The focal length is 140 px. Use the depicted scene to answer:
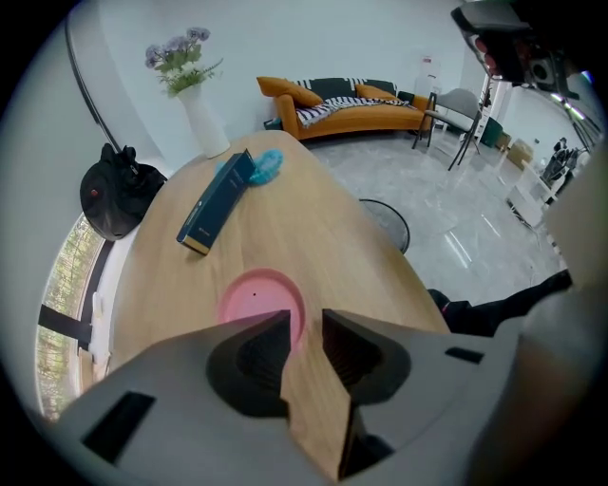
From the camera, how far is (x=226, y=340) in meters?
0.054

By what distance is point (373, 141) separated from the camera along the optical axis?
125.4 cm

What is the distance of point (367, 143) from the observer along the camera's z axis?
1238 mm

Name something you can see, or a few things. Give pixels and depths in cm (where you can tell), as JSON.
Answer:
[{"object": "dark blue box", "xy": [215, 202], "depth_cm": 17.7}, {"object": "black bag", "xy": [112, 192]}, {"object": "teal wad", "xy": [269, 164], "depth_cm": 23.3}, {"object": "round metal trash bin", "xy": [389, 224], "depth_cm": 44.1}]

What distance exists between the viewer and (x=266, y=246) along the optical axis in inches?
6.56

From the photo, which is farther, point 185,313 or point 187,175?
point 187,175

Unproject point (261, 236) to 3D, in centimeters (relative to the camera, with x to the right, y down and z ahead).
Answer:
(-5.2, -0.8, 17.6)

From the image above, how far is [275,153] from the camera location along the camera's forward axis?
22.7cm

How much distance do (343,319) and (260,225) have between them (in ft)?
0.496

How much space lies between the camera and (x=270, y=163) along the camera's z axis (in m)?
0.233

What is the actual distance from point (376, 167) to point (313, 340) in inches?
48.88

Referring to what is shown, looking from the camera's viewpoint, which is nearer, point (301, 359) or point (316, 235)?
point (301, 359)

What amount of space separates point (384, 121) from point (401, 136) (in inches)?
22.39

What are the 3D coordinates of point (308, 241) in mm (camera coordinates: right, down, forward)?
(5, -2, 161)

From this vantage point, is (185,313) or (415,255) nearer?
(185,313)

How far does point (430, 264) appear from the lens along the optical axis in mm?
542

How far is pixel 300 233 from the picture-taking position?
0.553 ft

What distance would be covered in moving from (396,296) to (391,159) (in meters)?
1.383
